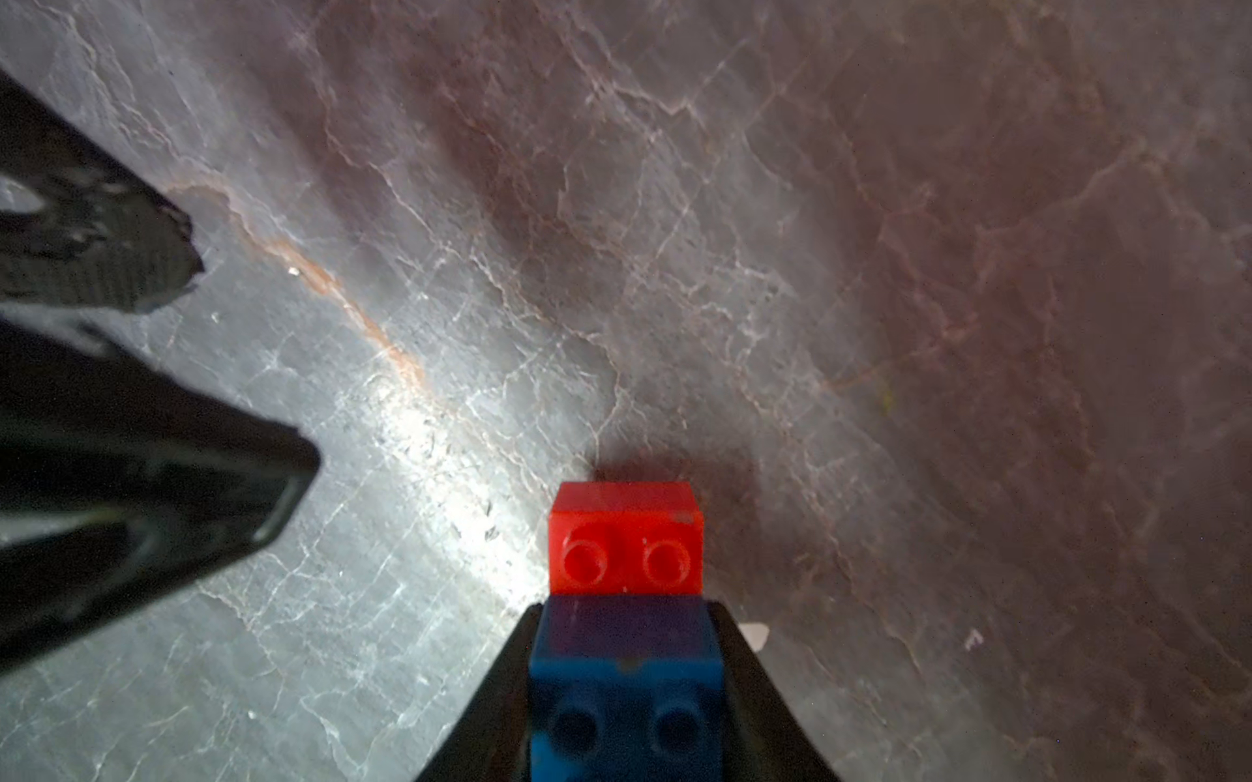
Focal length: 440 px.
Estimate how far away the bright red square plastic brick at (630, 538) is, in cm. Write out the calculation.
True size ≈ 3.2 cm
Endpoints: (548, 538), (703, 538)
Size in pixels = 703 − 548 = 155 px
Depth = focal length × true size / size in pixels = 440 × 3.2 / 155 = 9.1 cm
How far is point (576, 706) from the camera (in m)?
0.071
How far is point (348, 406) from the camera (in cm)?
11.9
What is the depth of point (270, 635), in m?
0.125
